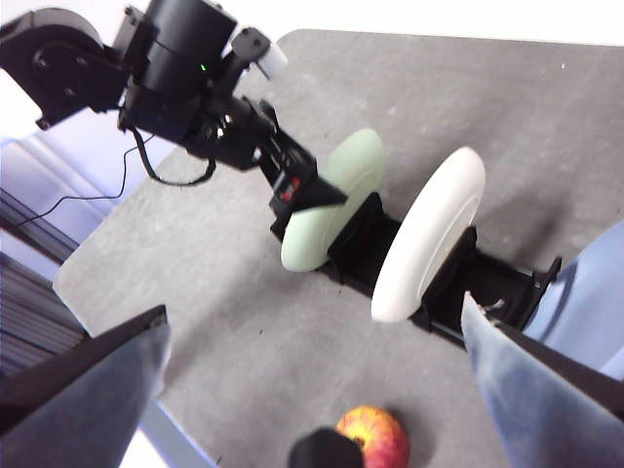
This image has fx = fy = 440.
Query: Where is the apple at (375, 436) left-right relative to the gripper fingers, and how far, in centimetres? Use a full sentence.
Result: The lateral move that lines the hand up with the apple at (375, 436) is 5.2 centimetres to the right.
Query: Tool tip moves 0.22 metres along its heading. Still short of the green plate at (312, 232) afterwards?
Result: yes
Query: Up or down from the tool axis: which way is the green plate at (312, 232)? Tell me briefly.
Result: Shift down.
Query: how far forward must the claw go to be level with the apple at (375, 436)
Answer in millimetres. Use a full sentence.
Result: The along-axis distance from the fingertips to the apple at (375, 436) works out to 197 millimetres.
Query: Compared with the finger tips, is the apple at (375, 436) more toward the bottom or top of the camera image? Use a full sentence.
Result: The apple at (375, 436) is nearer the bottom of the camera image than the finger tips.
